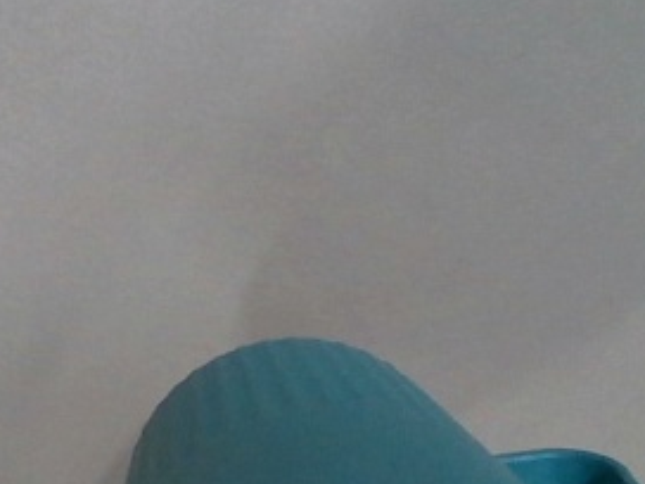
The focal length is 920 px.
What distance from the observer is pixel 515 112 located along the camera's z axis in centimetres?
26.7

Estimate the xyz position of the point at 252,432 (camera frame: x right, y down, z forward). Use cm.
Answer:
(-1.2, 3.2, 15.1)

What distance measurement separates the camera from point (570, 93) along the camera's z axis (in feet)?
0.88

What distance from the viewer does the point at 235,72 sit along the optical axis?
0.25 metres

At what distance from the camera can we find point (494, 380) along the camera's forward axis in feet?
0.92

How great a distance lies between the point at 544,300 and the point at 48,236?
143 mm

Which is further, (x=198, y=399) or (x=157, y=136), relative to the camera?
(x=157, y=136)

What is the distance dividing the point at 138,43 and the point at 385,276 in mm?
95

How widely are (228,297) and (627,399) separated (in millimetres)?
123

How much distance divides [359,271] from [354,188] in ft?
0.08

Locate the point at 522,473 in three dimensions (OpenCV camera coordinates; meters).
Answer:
(0.041, 0.048, 0.197)

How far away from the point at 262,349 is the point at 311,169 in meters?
0.08

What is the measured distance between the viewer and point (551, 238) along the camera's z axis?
10.83 inches

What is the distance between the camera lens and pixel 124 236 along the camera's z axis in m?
0.25

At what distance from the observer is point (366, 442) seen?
5.63 inches

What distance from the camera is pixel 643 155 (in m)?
0.28

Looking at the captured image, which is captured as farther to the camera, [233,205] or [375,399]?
[233,205]

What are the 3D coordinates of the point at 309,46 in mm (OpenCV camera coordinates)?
(-4, -53, 255)

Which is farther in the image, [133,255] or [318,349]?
[133,255]

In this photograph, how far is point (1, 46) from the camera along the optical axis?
0.24 m

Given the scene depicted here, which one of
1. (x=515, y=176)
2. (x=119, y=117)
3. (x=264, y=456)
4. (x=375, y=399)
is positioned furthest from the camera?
(x=515, y=176)

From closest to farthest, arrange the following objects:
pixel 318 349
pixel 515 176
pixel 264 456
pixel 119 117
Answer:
pixel 264 456 < pixel 318 349 < pixel 119 117 < pixel 515 176
